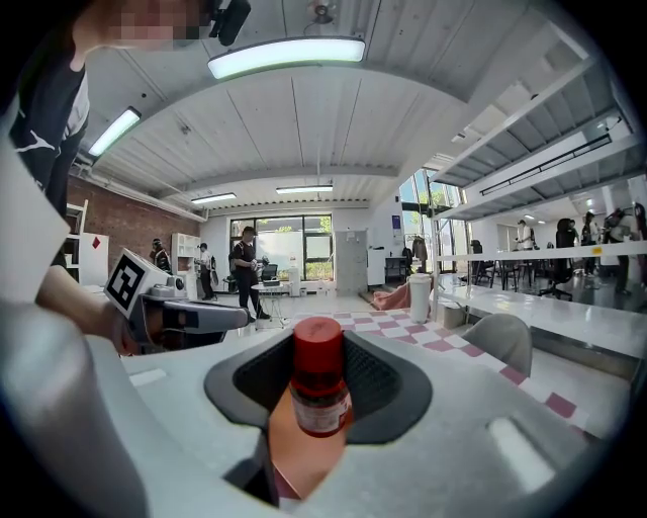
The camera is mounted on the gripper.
**From the camera, how far is pixel (x=325, y=221)?**
Pixel (x=325, y=221) sits 467 cm from the camera.

**Need depth of the red cap at (x=318, y=347) from the camera.**
Relative to the camera, the red cap at (x=318, y=347) sits at a depth of 8 cm.

**For this image, determine the depth of pixel (x=391, y=185).**
Pixel (x=391, y=185) has a depth from the camera of 316 cm.

**How far does the camera sit from pixel (x=288, y=265)?**
Pixel (x=288, y=265) appears at a camera distance of 464 cm.

**please estimate depth for pixel (x=406, y=251)**
Along the camera's viewing axis, pixel (x=406, y=251) is 454 cm out.

**Is pixel (x=328, y=170) further away from the camera than pixel (x=298, y=234)?**
No

**Guess how far pixel (x=245, y=206) is from the lens.**
In camera coordinates, pixel (x=245, y=206) has a depth of 450 cm.

**Between the red cap at (x=318, y=347) and pixel (x=328, y=170), how far is it?**
The 3D distance between pixel (x=328, y=170) and the red cap at (x=318, y=347) comes to 317 cm.

